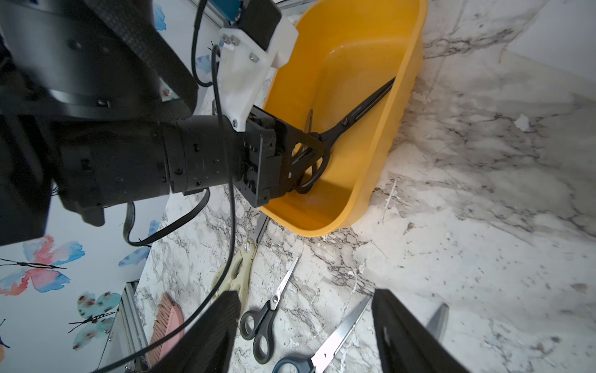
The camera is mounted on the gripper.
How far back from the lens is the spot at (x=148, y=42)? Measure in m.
About 0.086 m.
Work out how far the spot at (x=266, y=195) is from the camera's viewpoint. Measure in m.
The camera is 0.171 m from the spot at (x=266, y=195).
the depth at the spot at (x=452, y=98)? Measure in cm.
Roughly 20.3 cm from the viewpoint.
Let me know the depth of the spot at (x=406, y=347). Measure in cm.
About 6.1 cm from the camera.
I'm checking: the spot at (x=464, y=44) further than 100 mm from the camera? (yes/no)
yes
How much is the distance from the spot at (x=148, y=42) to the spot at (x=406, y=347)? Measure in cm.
About 13.9 cm.
